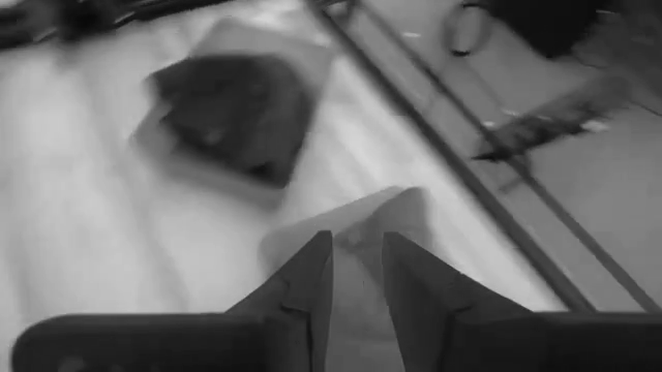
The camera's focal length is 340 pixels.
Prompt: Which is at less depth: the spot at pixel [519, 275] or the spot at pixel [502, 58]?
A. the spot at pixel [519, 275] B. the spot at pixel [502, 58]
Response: A.

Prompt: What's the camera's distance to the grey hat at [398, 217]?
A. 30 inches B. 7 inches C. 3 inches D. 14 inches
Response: D.

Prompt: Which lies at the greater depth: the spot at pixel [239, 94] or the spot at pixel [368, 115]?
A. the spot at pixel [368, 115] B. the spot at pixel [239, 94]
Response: A.

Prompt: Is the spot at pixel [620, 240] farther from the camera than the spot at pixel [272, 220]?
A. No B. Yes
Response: B.

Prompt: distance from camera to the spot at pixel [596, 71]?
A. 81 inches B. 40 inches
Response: A.

